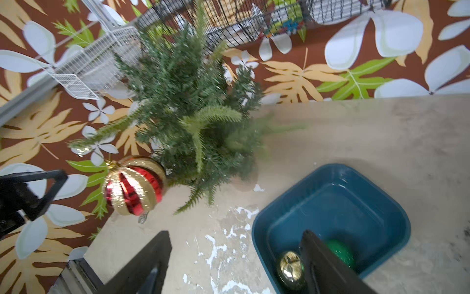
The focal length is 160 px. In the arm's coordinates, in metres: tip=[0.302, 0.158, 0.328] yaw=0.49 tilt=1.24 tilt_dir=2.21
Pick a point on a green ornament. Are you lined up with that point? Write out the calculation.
Green ornament: pixel (336, 246)
Spot straight below the gripper: (299, 287)
Error right in the image ≈ 0.076 m
Error up in the image ≈ 0.050 m
Image right, in the arm's axes = (cos(yaw), sin(yaw)) = (cos(0.49), sin(0.49)) = (0.882, 0.471)
Image up, in the arm's axes = (-sin(yaw), cos(yaw)) = (-0.471, 0.882)
Move = error right * image right + error up * image up = 0.076 * (0.882, 0.471) + 0.050 * (-0.471, 0.882) = (0.043, 0.080) m
Target = tip + move = (0.302, 0.158) + (0.043, 0.080) = (0.345, 0.238) m
Length of the move = sqrt(0.043^2 + 0.080^2) = 0.091 m
Lined up (within 0.02 m)? 0.091 >= 0.02, so no
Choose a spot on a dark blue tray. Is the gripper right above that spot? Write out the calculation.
Dark blue tray: pixel (335, 203)
Spot straight below the gripper: (299, 287)
Error right in the image ≈ 0.106 m
Error up in the image ≈ 0.135 m
Image right, in the arm's axes = (cos(yaw), sin(yaw)) = (cos(0.49), sin(0.49)) = (0.882, 0.471)
Image up, in the arm's axes = (-sin(yaw), cos(yaw)) = (-0.471, 0.882)
Move = error right * image right + error up * image up = 0.106 * (0.882, 0.471) + 0.135 * (-0.471, 0.882) = (0.030, 0.169) m
Target = tip + move = (0.302, 0.158) + (0.030, 0.169) = (0.332, 0.327) m
Length of the move = sqrt(0.030^2 + 0.169^2) = 0.172 m
Lined up (within 0.02 m)? 0.172 >= 0.02, so no
